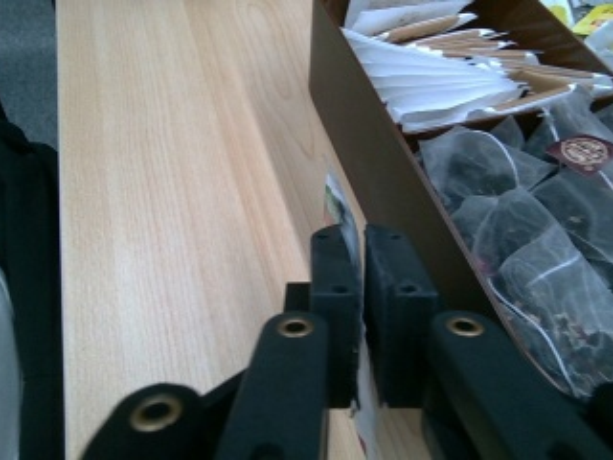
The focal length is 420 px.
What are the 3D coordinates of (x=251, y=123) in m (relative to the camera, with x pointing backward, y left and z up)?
(-0.236, 0.031, 0.060)

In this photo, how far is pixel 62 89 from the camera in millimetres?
247

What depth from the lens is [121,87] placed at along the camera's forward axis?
0.249 m

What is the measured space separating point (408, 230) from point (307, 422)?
0.116m

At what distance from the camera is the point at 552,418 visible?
1.91 inches

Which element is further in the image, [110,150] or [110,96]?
[110,96]

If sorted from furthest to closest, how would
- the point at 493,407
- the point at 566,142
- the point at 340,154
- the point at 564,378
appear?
the point at 340,154 → the point at 566,142 → the point at 564,378 → the point at 493,407

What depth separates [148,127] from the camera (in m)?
0.232

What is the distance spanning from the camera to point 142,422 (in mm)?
54

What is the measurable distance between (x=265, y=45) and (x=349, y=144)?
12.0cm

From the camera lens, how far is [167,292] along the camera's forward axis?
0.180m

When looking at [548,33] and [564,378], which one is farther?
[548,33]

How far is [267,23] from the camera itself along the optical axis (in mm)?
288

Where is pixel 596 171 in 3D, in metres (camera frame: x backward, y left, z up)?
(-0.148, -0.107, 0.022)

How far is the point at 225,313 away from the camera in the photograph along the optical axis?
0.578ft

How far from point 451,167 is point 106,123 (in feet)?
0.609

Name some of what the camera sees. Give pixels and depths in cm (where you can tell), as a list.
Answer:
- dark brown compartment box (366, 163): 18.4 cm
- thin paper packet (334, 204)

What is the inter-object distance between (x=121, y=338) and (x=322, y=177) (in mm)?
119
